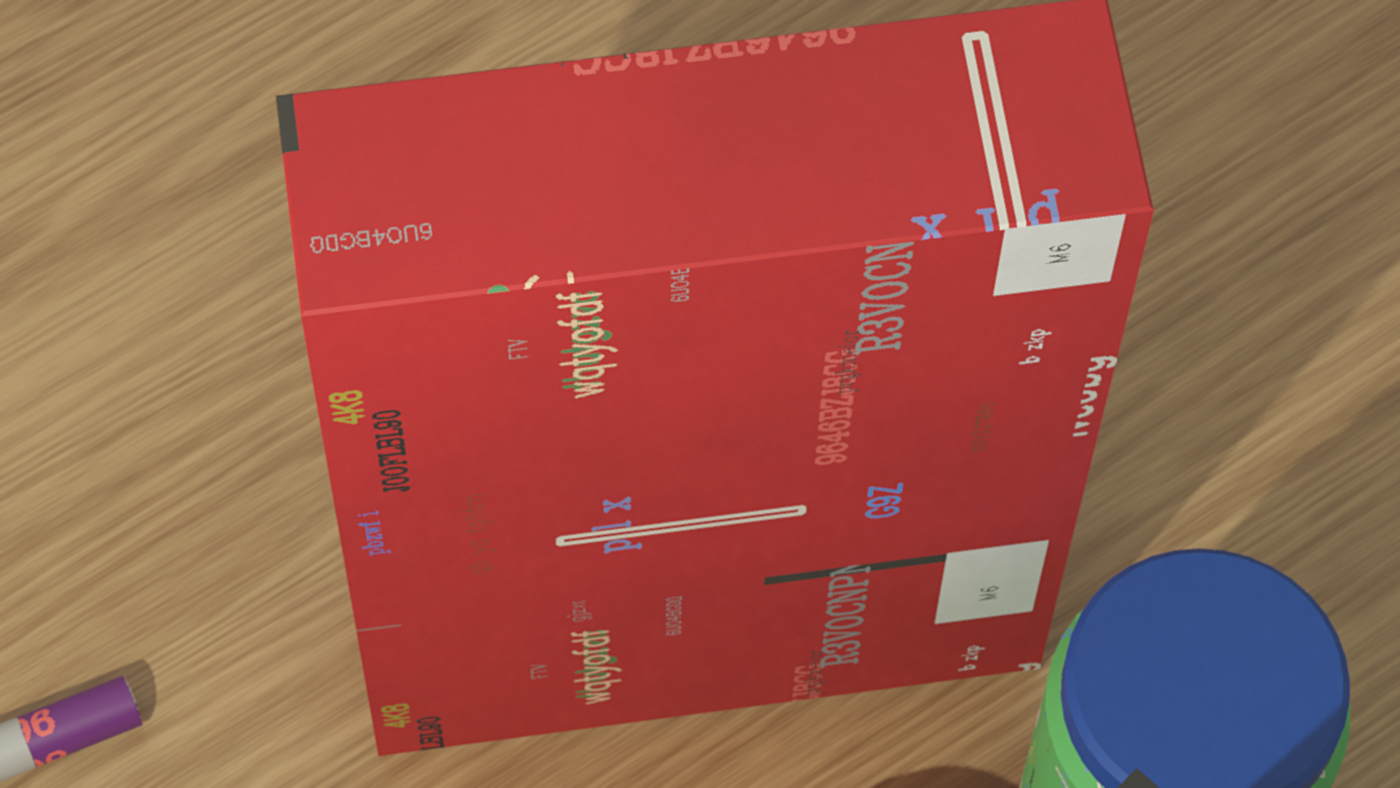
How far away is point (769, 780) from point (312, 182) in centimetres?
28.6

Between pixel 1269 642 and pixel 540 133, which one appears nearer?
pixel 540 133

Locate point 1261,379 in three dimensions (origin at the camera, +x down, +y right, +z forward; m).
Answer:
(-0.004, 0.156, 1.102)

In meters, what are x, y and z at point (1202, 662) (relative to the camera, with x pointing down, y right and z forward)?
(0.064, 0.121, 0.954)

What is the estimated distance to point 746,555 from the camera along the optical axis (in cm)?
96.3

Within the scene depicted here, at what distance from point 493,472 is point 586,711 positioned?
161mm

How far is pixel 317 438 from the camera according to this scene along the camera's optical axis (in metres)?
1.091

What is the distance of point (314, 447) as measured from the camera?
1.090 meters

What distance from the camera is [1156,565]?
96.5cm

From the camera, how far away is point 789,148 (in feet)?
2.725

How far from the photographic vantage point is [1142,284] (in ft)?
3.656

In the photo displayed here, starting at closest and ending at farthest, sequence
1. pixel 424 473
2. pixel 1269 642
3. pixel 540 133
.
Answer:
pixel 540 133 → pixel 424 473 → pixel 1269 642

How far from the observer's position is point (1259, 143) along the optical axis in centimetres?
113.4

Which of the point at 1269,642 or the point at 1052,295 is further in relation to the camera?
the point at 1269,642

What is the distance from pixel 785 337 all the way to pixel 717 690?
20.9 centimetres

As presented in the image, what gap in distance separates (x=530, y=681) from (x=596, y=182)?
0.740 ft

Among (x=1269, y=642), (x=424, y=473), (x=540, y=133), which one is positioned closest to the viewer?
(x=540, y=133)

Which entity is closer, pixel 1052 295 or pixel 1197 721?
pixel 1052 295

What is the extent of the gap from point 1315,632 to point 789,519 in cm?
13.0

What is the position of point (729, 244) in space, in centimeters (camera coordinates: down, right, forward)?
(-3.1, 0.6, 82.1)

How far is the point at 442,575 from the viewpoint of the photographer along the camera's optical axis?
947 mm

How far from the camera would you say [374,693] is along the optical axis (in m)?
1.010

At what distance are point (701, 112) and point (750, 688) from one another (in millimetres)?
252
